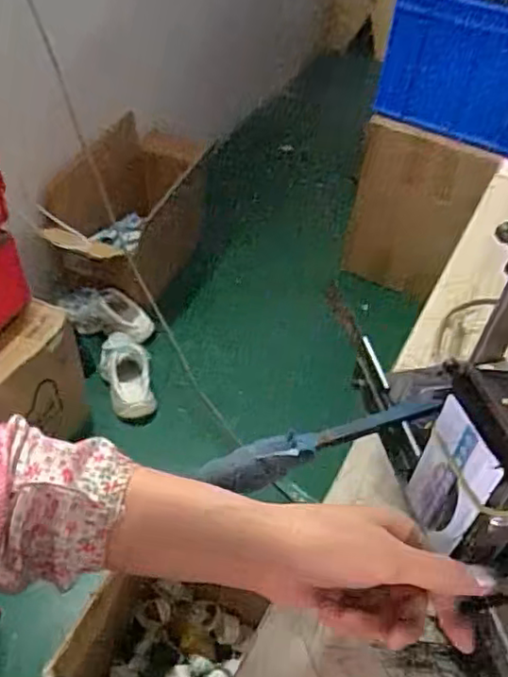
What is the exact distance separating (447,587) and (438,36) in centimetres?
120.3

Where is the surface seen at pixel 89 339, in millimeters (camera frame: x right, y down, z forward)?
(-400, 19, 1504)

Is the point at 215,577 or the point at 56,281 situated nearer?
the point at 215,577

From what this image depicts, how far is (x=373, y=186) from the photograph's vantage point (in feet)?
4.793

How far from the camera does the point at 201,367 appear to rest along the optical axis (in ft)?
5.008

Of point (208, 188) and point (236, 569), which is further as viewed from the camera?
point (208, 188)

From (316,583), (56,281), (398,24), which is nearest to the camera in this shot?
(316,583)

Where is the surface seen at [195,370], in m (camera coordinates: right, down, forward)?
(-0.145, 0.095, 1.528)

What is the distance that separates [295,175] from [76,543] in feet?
4.416

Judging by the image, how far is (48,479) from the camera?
0.320 meters

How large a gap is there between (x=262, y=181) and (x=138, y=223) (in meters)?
0.312

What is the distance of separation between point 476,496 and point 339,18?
263.5cm

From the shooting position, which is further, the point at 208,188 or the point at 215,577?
the point at 208,188

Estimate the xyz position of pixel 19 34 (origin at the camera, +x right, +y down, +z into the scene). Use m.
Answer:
(-0.493, -0.603, 1.427)

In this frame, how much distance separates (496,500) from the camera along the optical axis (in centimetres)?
29.9

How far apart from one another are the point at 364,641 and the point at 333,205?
130.6 cm

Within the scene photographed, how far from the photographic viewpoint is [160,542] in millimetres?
326

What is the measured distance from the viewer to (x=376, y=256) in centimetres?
154.7

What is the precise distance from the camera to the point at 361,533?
31.4 cm

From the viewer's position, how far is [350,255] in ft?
5.187

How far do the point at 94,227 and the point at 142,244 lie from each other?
123 millimetres

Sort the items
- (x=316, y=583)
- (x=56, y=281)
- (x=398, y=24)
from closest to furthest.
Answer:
(x=316, y=583) → (x=398, y=24) → (x=56, y=281)

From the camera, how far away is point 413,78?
4.491ft
